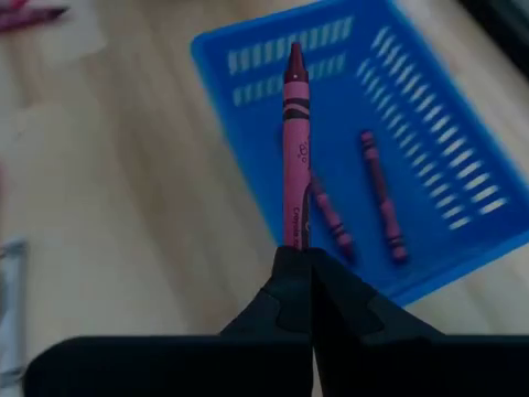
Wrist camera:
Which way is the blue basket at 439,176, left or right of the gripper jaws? right
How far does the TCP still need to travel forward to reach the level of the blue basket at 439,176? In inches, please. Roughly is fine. 4 in
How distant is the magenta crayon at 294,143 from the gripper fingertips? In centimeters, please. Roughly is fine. 4 cm
